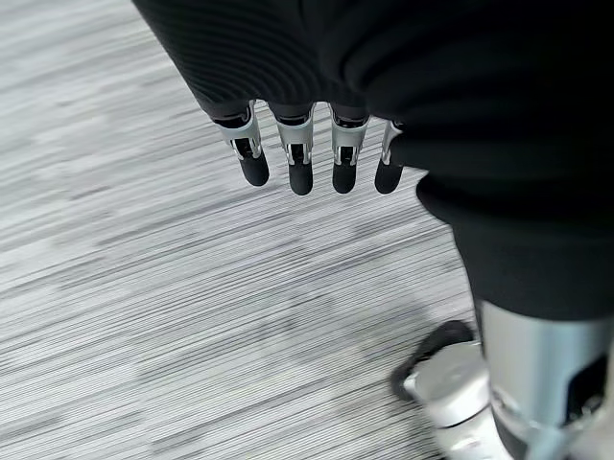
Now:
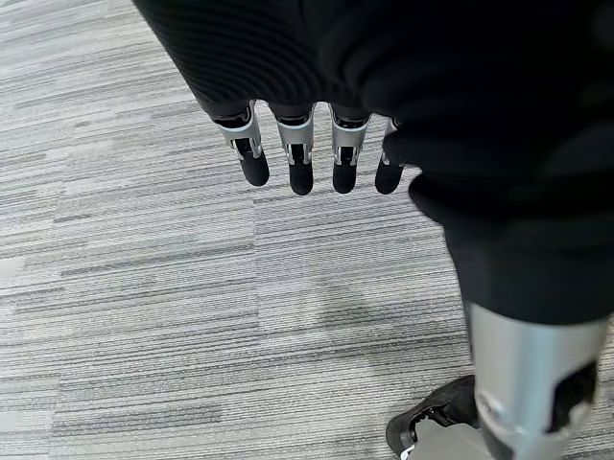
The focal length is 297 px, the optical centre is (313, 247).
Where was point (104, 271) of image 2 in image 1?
[142, 233]
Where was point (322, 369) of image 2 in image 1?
[366, 265]
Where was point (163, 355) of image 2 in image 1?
[226, 288]
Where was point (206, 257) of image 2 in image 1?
[238, 201]
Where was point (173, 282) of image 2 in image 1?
[214, 228]
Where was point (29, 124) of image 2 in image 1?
[3, 114]
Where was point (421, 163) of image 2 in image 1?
on the gripper
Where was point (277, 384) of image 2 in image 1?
[333, 285]
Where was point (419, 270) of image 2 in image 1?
hidden
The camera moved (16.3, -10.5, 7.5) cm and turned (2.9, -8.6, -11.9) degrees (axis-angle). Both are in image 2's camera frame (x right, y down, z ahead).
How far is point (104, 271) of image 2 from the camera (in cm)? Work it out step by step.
In image 1: (142, 233)
Lens distortion: small
With the camera's turn undone = (142, 233) rotated by (-2.9, 8.6, 11.9) degrees = (202, 220)
Disparity in x = 202 - 104 = 98 px
Pixels from centre = 202 - 313 = -111 px
Depth = (focal length · move right - pixels from centre · move ahead) / disparity = (297 · 16.3 - (-111) · 7.5) / 98 = (4841.1 - (-832.5)) / 98 = 5673.6 / 98 = 57.9 cm
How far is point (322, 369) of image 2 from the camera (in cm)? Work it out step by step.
In image 1: (366, 265)
Lens distortion: small
With the camera's turn undone = (366, 265) rotated by (-2.9, 8.6, 11.9) degrees = (407, 297)
Disparity in x = 407 - 322 = 85 px
Pixels from centre = 407 - 313 = 94 px
Depth = (focal length · move right - pixels from centre · move ahead) / disparity = (297 · 16.3 - 94 · 7.5) / 85 = (4841.1 - 705) / 85 = 4136.1 / 85 = 48.7 cm
